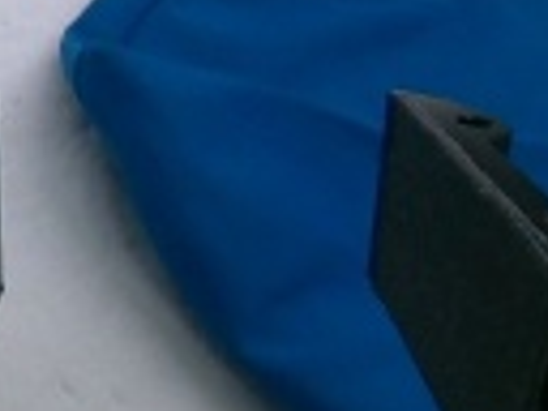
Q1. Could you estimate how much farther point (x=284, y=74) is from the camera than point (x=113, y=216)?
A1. 1.3 inches.

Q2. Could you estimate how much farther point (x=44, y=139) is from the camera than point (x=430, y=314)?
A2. 2.2 inches.

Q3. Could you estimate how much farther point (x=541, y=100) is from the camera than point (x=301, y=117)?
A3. 1.9 inches.

